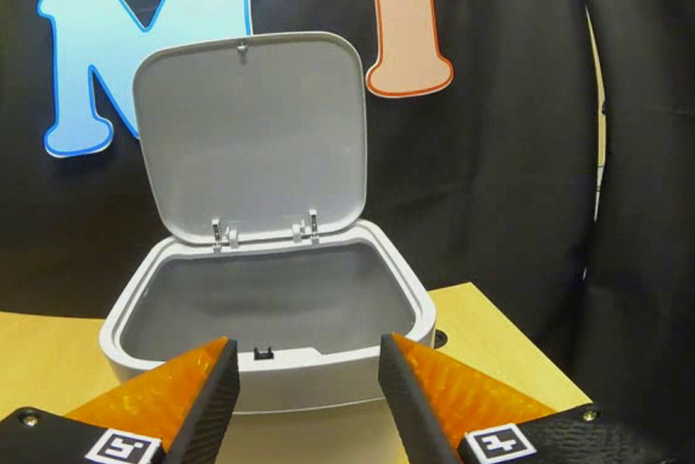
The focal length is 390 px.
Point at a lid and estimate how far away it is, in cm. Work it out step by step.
Position in the image: (249, 101)
Opposite edges: (142, 150), (365, 125)
Size in pixels = √((365 - 142)² + (150 - 125)²) = 224 px
Physical size ≈ 18.0 cm
Depth = focal length · physical size / size in pixels = 390 · 18.0 / 224 = 31.3 cm
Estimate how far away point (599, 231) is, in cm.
50.9
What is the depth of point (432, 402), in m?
0.09
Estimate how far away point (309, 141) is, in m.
0.31
